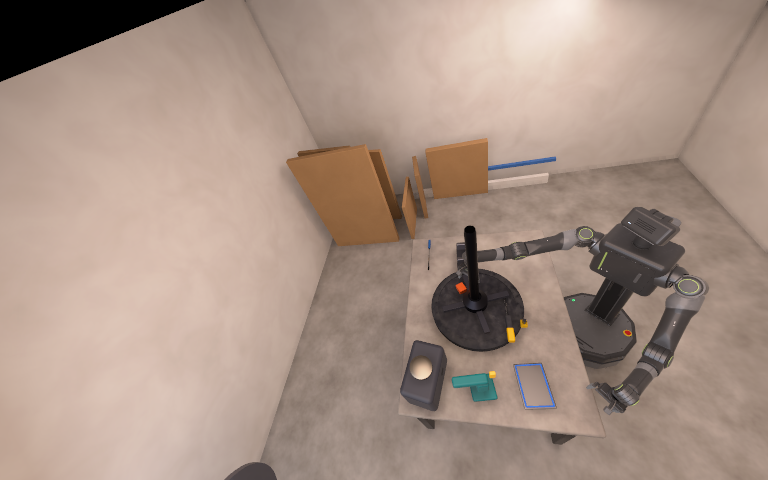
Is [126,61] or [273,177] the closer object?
[126,61]

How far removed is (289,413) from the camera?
250.6cm

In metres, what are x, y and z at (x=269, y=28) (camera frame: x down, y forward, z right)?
(-2.069, 2.711, -1.120)

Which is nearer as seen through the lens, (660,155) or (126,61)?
(126,61)

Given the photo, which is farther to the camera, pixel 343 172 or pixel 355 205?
pixel 355 205

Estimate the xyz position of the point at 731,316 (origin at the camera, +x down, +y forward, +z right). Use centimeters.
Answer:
(57.5, 208.2, 261.1)

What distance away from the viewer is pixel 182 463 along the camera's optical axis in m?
1.730

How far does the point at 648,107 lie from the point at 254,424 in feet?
15.572

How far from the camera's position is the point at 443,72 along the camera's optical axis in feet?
9.200

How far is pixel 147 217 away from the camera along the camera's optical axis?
5.409 feet

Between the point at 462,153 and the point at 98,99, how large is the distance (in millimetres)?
3014

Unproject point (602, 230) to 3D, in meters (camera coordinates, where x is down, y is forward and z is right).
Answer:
(-0.097, 2.827, 2.229)

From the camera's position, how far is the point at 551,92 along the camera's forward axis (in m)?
2.814

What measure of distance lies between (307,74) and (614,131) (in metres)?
3.394

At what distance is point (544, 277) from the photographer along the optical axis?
184.3 cm

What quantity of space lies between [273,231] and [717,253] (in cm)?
397.4

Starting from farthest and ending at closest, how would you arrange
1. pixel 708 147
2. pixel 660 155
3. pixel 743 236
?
pixel 660 155
pixel 708 147
pixel 743 236

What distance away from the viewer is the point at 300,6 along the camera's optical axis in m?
2.546

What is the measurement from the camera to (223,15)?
2319 mm

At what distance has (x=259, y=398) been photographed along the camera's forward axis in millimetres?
2371

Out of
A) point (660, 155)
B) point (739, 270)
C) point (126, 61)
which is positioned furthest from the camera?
point (660, 155)

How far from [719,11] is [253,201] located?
413.3cm

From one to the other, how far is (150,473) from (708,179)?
5105 millimetres
